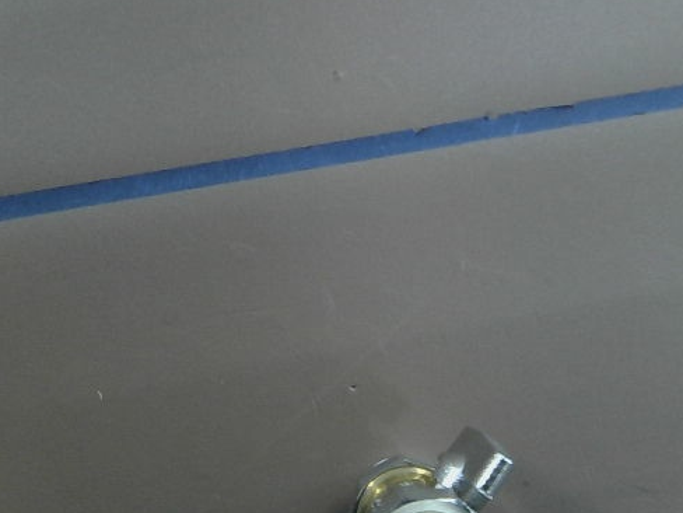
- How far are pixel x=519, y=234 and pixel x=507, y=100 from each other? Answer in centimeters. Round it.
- 6 cm
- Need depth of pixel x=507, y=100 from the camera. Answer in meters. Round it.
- 0.28 m
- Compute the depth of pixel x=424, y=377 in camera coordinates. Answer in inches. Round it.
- 10 in
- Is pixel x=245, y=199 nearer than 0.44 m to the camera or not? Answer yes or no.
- yes
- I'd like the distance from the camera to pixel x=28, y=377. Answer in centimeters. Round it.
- 26 cm
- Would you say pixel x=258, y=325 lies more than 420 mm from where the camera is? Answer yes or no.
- no
